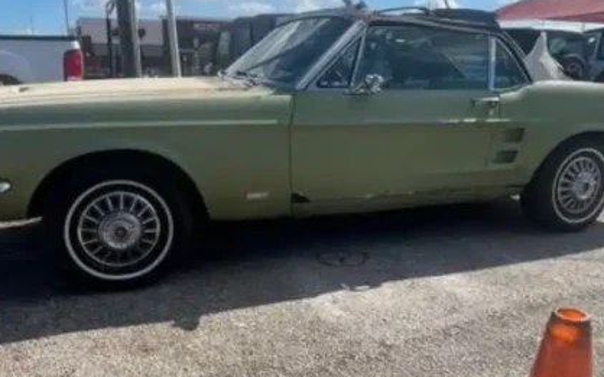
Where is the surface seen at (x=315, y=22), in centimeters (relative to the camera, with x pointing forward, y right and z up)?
(422, 10, 118)

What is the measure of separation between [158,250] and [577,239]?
10.3ft

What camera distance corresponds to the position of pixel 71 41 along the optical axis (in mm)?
7274

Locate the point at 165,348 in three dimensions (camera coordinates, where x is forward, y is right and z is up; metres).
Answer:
(2.86, -0.64, -0.75)

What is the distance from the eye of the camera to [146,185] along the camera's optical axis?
3.42m

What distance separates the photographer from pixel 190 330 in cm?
305

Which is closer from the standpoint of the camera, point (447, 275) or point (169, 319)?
point (169, 319)

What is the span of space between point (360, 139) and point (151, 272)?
4.90 ft

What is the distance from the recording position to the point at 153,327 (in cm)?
308

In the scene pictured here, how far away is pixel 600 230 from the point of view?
488 cm

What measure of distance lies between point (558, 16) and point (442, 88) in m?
14.7

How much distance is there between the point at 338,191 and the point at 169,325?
135 centimetres

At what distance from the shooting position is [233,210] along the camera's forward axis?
3.65m

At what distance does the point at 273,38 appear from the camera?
4.56m

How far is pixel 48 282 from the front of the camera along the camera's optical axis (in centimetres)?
358

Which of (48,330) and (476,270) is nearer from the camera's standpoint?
(48,330)

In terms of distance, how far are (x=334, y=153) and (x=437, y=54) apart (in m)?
1.08

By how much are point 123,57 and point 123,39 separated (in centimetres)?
31

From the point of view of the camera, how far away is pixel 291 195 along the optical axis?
3724 millimetres

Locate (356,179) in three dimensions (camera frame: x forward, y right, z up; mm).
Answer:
(3847, 344, 59)

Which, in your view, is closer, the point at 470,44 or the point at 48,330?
the point at 48,330
